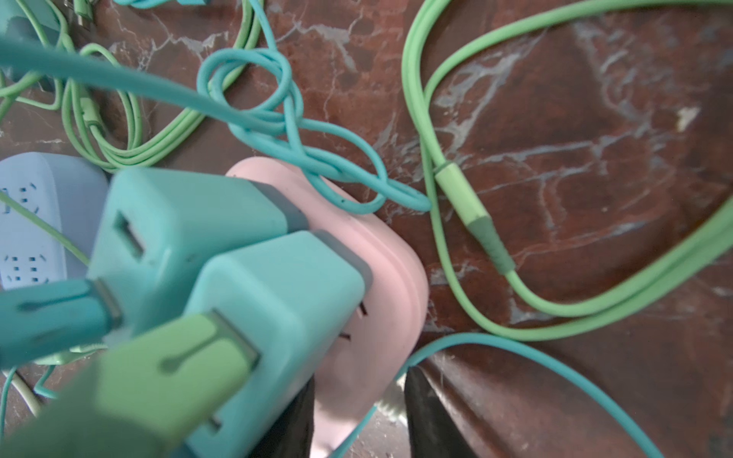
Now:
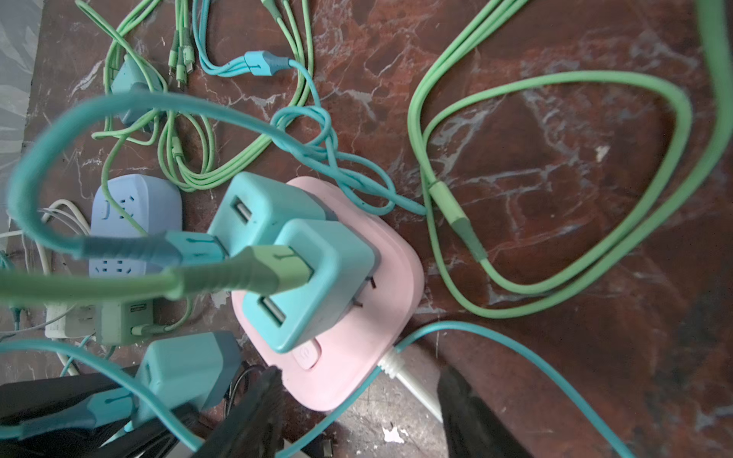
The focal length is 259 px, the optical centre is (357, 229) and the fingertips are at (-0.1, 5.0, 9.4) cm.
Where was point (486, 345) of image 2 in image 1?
[507, 366]
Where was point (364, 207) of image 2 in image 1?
[343, 206]
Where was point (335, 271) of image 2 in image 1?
[296, 353]
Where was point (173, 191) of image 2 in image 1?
[93, 172]
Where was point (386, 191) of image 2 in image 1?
[374, 179]
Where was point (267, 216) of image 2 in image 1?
[174, 249]
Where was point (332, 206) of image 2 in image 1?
[299, 202]
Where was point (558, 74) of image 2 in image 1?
out of view
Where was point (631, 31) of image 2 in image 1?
out of view
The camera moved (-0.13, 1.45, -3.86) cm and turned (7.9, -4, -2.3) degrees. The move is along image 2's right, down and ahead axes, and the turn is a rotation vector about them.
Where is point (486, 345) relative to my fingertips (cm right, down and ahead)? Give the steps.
Match in image 1: (507, 366)
Lens distortion: small
With the camera's turn undone = (507, 366) rotated by (-7.9, 4, 2.3) degrees = (541, 431)
Shift in y = 431 − 345 = 86 px
Pixels from centre = 431 − 229 = 202 px
Depth = (focal length × move down − pixels from centre × move ahead) ÷ shift = (259 × 1.45 − 202 × (-3.86)) ÷ 86 = (375.55 − (-779.72)) ÷ 86 = 1155.27 ÷ 86 = 13.4 cm
Right of the camera ≈ 6.7 cm
Down from the camera ≈ 5.7 cm
From the fingertips = (right, down, depth) − fingertips = (6.7, 5.7, 13.4) − (-0.1, 5.0, 9.4) = (6.8, 0.7, 4.0) cm
Between the fingers? no
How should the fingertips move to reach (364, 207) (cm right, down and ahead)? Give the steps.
Match in image 1: (343, 206)
Lens distortion: small
With the camera's turn undone = (343, 206) rotated by (-7.9, 4, 2.3) degrees = (361, 242)
Shift in y = 242 − 207 = 35 px
Pixels from centre = 242 − 229 = 13 px
Depth = (focal length × move down − pixels from centre × move ahead) ÷ shift = (259 × 1.45 − 13 × (-3.86)) ÷ 35 = (375.55 − (-50.18)) ÷ 35 = 425.73 ÷ 35 = 12.2 cm
Right of the camera = (x − centre x) × depth ÷ focal length = (364 − 357) × 12.2 ÷ 259 = 0.3 cm
Down from the camera = (y − centre y) × depth ÷ focal length = (207 − 229) × 12.2 ÷ 259 = -1.0 cm
From the fingertips = (right, down, depth) − fingertips = (0.3, -1.0, 12.2) − (-0.1, 5.0, 9.4) = (0.4, -6.0, 2.8) cm
Between the fingers? no
